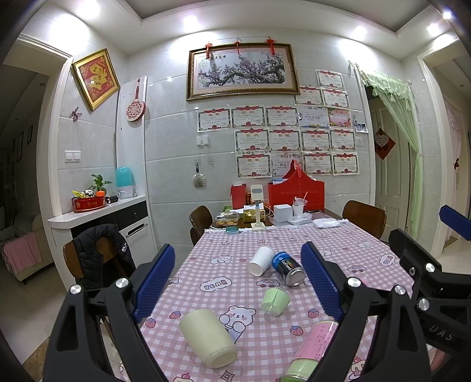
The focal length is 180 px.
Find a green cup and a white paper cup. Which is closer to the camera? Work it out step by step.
Green cup: pixel (277, 298), depth ≈ 33.9 cm
White paper cup: pixel (260, 261), depth ≈ 51.5 cm
Comparison: 33.9 < 51.5
Closer: green cup
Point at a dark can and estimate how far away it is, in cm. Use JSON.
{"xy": [293, 274], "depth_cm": 43.0}
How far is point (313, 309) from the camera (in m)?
0.340
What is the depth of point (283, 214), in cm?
103.6
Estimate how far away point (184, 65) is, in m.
1.313
